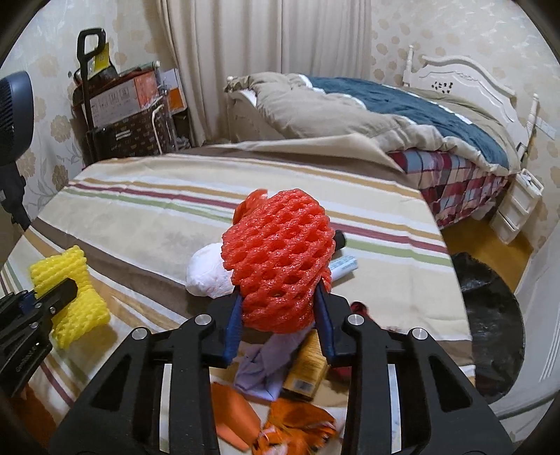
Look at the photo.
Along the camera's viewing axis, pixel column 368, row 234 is 23 centimeters out.
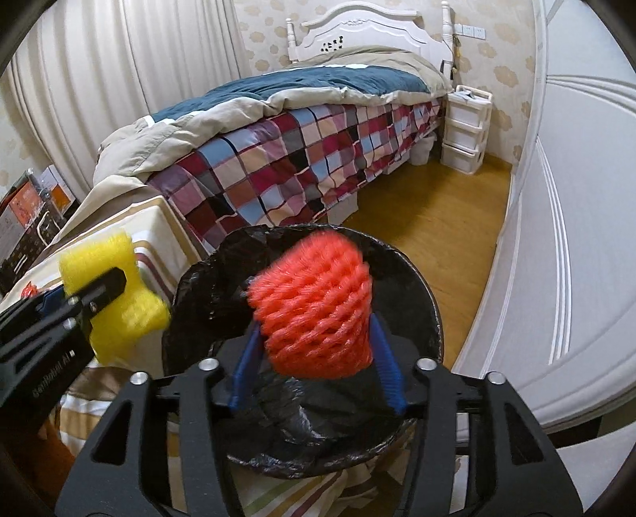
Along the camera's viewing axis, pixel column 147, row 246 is 21 centimeters out.
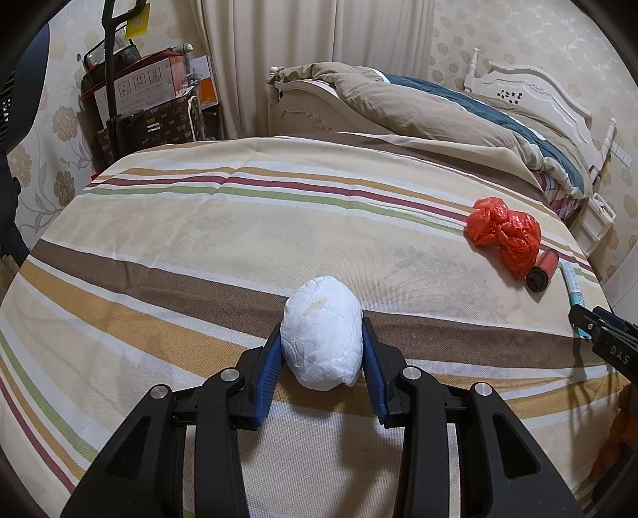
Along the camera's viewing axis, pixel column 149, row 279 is 14 centimeters out.
